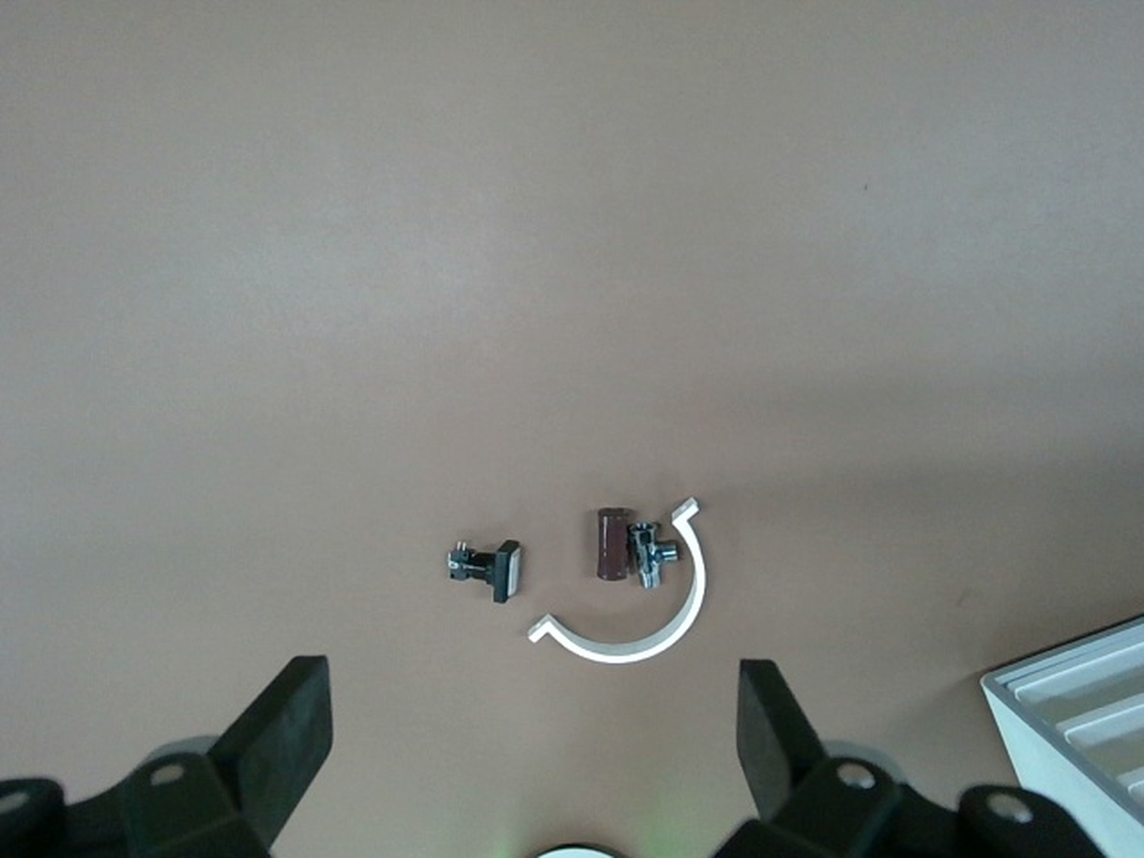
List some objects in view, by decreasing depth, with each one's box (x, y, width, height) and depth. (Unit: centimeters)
white curved plastic strip: [527, 497, 179, 168], 64.4 cm
metal pipe fitting: [629, 522, 50, 68], 62.5 cm
brown cylinder: [597, 508, 34, 73], 62.1 cm

